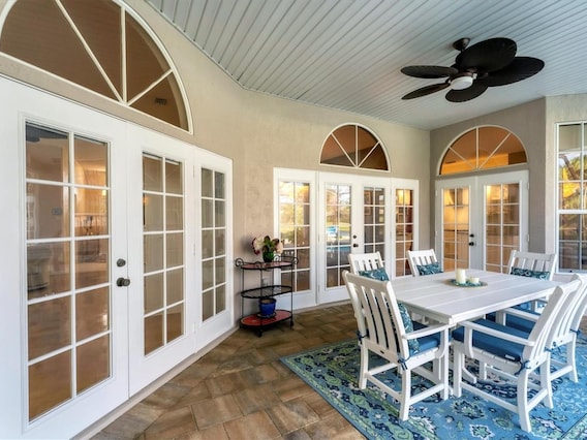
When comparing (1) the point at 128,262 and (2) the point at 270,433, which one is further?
(1) the point at 128,262

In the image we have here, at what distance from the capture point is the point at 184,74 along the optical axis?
9.62 feet

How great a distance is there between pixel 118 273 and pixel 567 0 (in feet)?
13.4

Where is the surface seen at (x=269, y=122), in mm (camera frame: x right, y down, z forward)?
(-338, -1392, 4249)

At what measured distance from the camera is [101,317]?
2.15m

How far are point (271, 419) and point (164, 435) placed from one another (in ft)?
2.29

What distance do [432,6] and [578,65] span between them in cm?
232

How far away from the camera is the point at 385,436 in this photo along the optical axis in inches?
74.6

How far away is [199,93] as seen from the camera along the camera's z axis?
3145mm

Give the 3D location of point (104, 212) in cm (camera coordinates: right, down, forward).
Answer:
(-134, -6, 218)

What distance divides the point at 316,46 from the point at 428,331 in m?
2.82

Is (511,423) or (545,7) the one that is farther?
(545,7)

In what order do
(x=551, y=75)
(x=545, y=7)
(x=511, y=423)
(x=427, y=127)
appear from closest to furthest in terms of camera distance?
1. (x=511, y=423)
2. (x=545, y=7)
3. (x=551, y=75)
4. (x=427, y=127)

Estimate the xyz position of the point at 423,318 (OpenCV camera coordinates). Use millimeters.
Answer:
(1460, 1107, 3270)

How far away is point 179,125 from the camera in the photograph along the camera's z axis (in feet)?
9.60

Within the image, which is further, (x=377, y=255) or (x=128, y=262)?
(x=377, y=255)

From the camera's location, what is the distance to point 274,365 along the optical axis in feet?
9.45

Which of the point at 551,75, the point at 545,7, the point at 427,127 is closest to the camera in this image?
the point at 545,7

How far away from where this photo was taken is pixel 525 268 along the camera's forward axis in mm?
3414

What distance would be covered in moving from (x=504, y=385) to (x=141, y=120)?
3.68m

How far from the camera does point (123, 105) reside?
231 cm

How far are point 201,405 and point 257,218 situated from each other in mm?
2353

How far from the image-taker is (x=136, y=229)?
240cm
